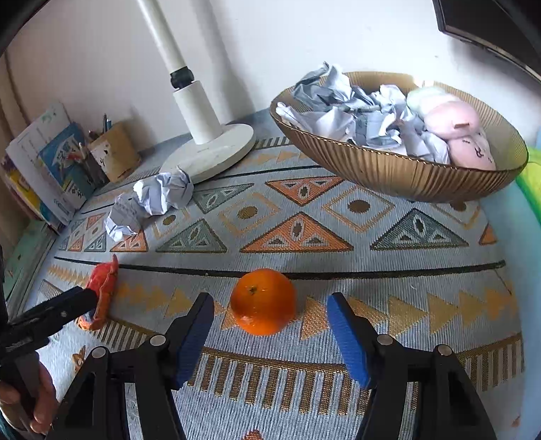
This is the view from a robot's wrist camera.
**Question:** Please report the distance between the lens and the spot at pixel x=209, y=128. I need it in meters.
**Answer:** 0.313 meters

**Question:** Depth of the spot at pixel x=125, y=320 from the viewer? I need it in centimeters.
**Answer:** 15.2 centimeters

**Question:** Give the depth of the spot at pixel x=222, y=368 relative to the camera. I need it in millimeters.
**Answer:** 110 millimeters

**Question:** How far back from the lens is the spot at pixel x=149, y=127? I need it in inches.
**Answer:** 15.7 inches

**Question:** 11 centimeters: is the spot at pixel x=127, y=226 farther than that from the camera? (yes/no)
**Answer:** yes

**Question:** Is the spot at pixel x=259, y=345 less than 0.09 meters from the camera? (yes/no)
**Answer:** no

